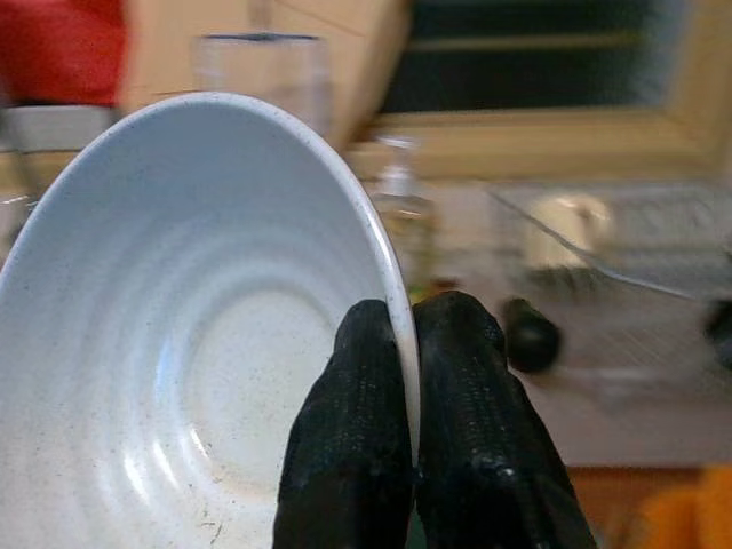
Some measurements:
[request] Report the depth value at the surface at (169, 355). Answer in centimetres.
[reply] ~16.6 cm.
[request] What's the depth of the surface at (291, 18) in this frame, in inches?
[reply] ~19.1 in.
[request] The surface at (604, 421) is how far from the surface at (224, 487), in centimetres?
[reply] ~27.5 cm.
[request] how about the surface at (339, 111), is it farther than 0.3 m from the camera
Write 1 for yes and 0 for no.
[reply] 1
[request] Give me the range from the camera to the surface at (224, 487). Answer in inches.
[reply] ~5.8 in.
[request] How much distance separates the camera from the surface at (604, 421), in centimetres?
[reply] ~31.8 cm.
